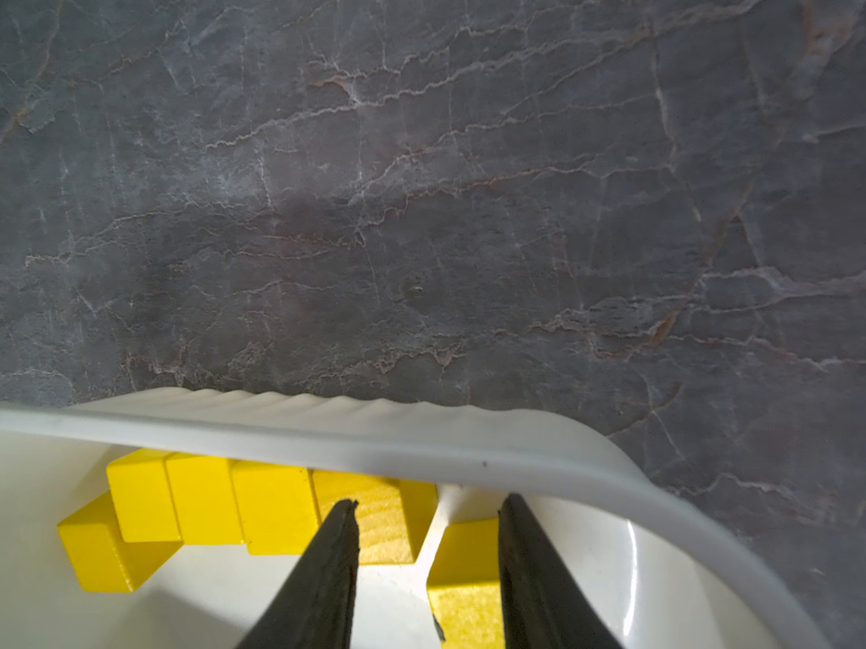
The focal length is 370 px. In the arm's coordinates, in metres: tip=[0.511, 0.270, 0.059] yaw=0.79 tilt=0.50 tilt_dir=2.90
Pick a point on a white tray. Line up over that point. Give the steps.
White tray: pixel (362, 445)
Where the gripper would land: (457, 460)
Error right in the image ≈ -0.007 m
Error up in the image ≈ 0.028 m
Image right, in the arm's axes = (cos(yaw), sin(yaw)) = (cos(0.79), sin(0.79)) = (0.704, 0.710)
Image up, in the arm's axes = (-sin(yaw), cos(yaw)) = (-0.710, 0.704)
Move = error right · image right + error up · image up = -0.007 · (0.704, 0.710) + 0.028 · (-0.710, 0.704) = (-0.025, 0.015) m
New position = tip + move = (0.511, 0.270) + (-0.025, 0.015) = (0.486, 0.285) m
Distance to move = √((-0.025)² + 0.015²) = 0.029 m
Lined up before the move (within 0.02 m)? 0.029 ≥ 0.02, so no
